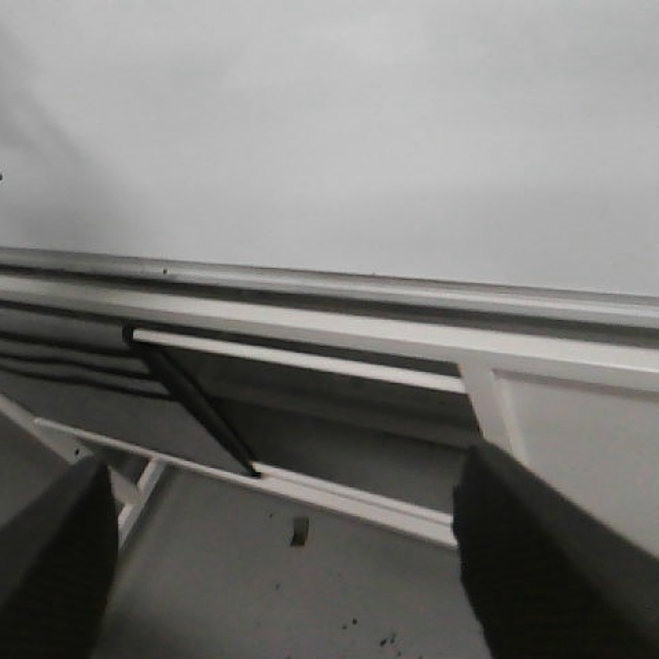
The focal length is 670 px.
Operator: how much sideways and how much vertical for the gripper to target the board at (365, 124)
A) 0.034 metres right and 0.047 metres up
B) 0.034 metres right and 0.047 metres down
C) 0.034 metres left and 0.047 metres up
D) 0.034 metres left and 0.047 metres down
Robot: A
Operator: Quick one: depth of the board at (365, 124)?
A) 0.281 metres
B) 0.508 metres
Robot: A
